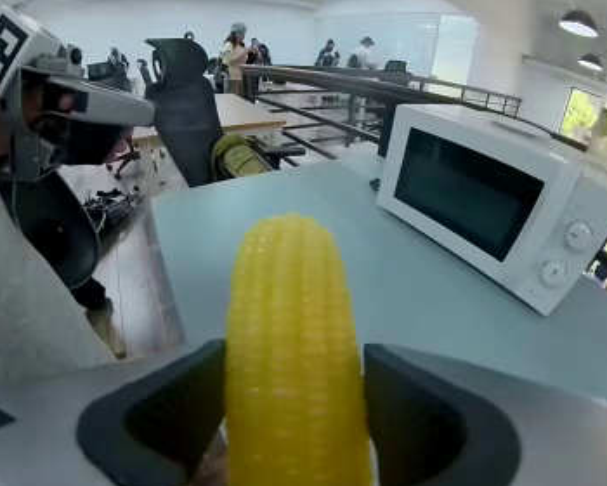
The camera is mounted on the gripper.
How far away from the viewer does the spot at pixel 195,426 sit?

0.07 meters

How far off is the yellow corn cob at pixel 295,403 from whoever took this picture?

0.07 meters

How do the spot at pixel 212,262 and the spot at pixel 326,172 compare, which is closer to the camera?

the spot at pixel 212,262

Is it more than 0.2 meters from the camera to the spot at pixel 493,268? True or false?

true

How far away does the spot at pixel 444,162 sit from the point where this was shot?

0.44 meters

